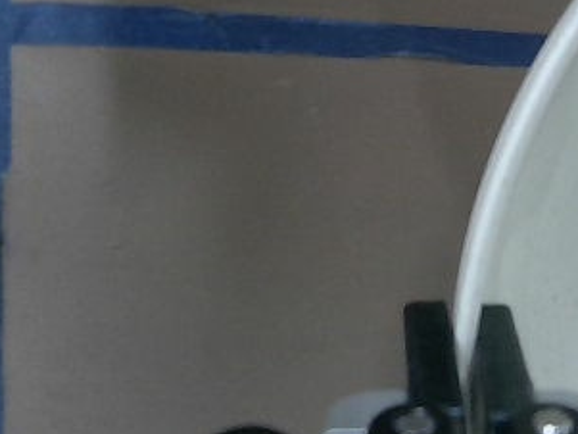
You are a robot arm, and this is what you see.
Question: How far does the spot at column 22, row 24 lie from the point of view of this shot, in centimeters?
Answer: Approx. 22.4 cm

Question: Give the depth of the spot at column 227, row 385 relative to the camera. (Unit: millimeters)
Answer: Approx. 275 mm

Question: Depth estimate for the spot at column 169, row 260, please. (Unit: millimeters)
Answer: Approx. 256 mm

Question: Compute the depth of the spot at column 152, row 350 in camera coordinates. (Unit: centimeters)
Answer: Approx. 26.5 cm

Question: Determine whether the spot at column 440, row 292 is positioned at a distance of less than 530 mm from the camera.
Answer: Yes

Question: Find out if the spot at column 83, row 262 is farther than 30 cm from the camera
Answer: No

